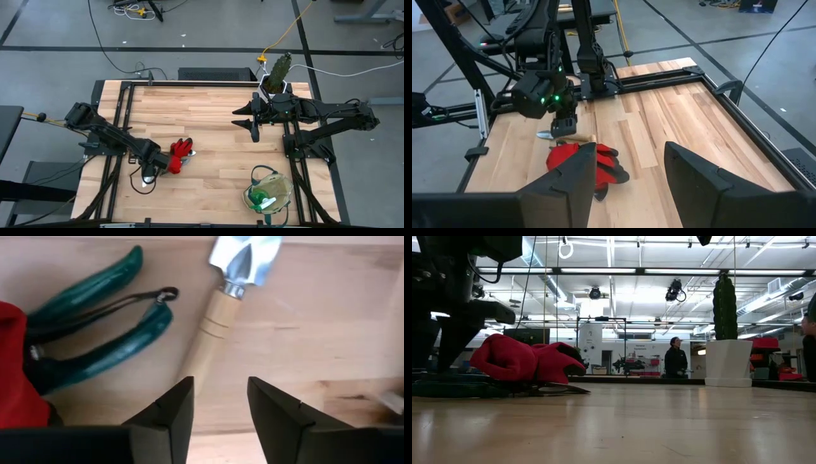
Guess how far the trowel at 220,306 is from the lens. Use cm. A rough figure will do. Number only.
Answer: 12
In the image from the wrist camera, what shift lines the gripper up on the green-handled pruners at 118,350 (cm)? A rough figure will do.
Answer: 6 left and 2 up
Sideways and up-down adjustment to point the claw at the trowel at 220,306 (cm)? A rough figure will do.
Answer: 0 left and 4 up
